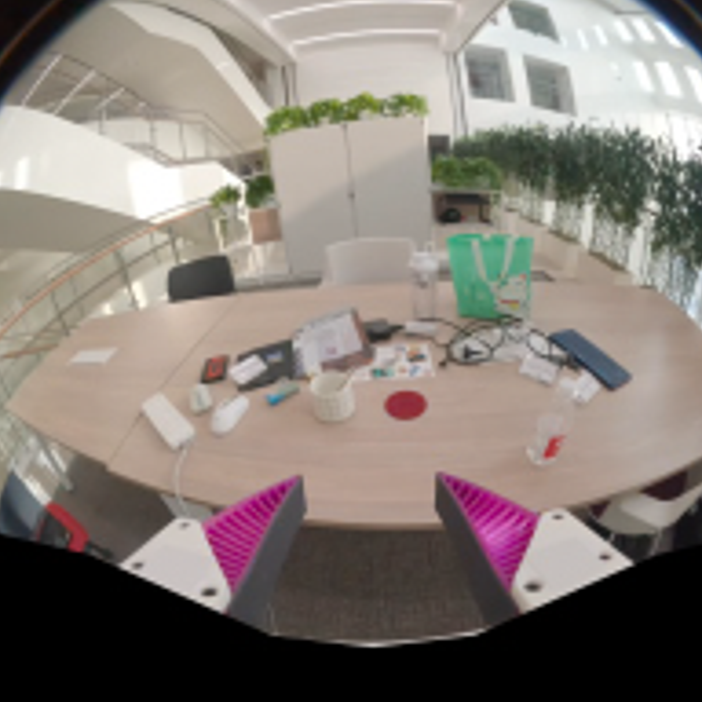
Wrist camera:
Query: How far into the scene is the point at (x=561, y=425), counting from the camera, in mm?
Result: about 417 mm
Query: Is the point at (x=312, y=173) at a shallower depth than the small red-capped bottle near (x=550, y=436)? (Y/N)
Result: N
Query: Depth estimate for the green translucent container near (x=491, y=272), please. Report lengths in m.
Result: about 0.84 m
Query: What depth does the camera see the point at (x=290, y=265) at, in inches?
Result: about 127 in
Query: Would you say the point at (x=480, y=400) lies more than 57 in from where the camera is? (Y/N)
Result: N
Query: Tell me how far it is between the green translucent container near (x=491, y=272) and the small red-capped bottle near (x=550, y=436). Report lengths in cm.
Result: about 56 cm
